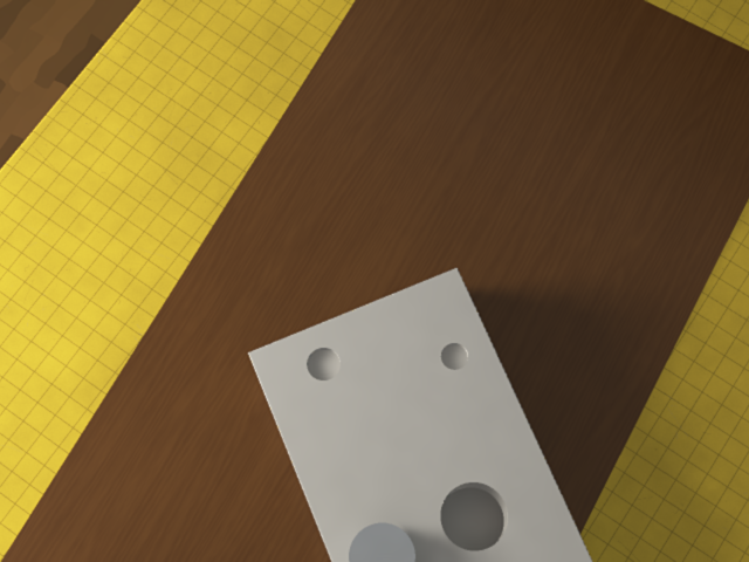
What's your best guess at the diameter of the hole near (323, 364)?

2 centimetres

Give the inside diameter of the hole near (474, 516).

4 centimetres

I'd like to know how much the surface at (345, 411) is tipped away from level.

0 degrees

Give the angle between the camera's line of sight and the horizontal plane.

73 degrees

